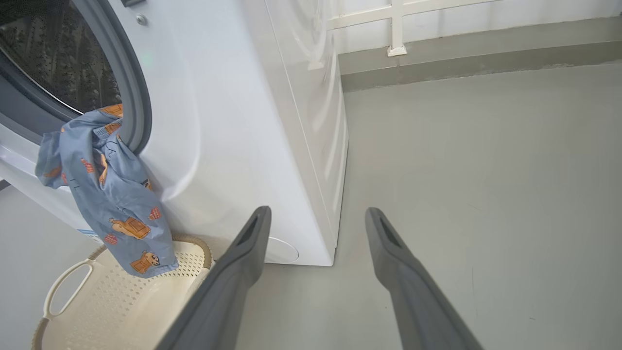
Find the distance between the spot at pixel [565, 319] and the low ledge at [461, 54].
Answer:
762 millimeters
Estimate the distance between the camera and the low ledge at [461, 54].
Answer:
760 millimeters
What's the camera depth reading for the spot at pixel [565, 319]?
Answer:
301 millimeters
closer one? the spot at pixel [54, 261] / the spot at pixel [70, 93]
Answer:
the spot at pixel [70, 93]
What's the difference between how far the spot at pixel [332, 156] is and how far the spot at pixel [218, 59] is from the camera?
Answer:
254 millimeters
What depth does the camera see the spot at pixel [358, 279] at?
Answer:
415 millimeters
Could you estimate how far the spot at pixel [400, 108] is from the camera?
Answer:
747 millimeters
